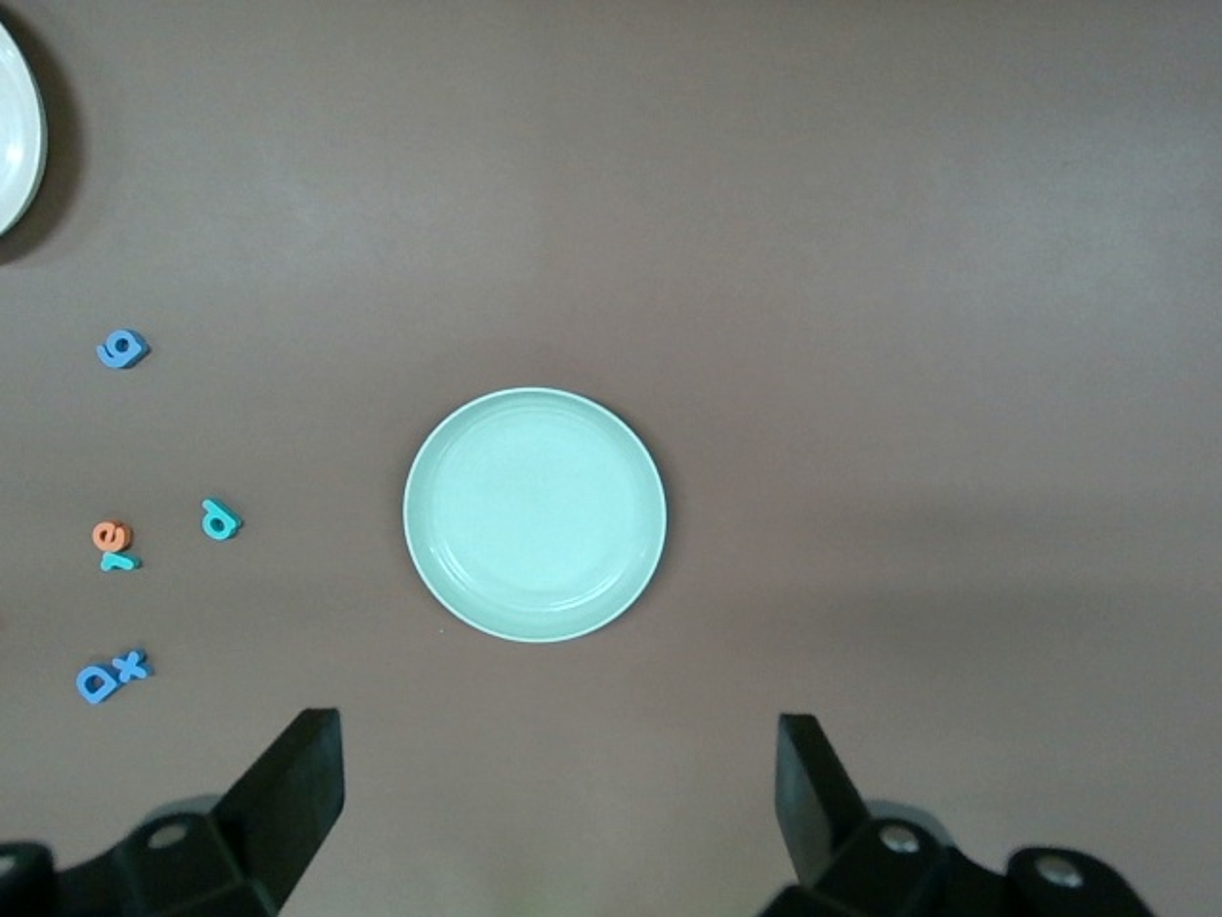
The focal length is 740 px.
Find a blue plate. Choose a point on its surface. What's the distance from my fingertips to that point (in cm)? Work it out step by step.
Where the fingertips would meet: pixel (567, 730), depth ≈ 16.4 cm
Blue plate: pixel (531, 497), depth ≈ 57.7 cm
Forward = object depth - fingertip depth = 57.7 - 16.4 = 41.3 cm
Right of the fingertips ≈ -5.5 cm
Down from the fingertips ≈ -3.2 cm
Straight-line distance = sqrt(forward^2 + right^2 + down^2) = sqrt(41.3^2 + (-5.5)^2 + (-3.2)^2) = 41.8 cm
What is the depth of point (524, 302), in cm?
55.6
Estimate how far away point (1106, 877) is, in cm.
9.4
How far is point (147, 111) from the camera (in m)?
0.540
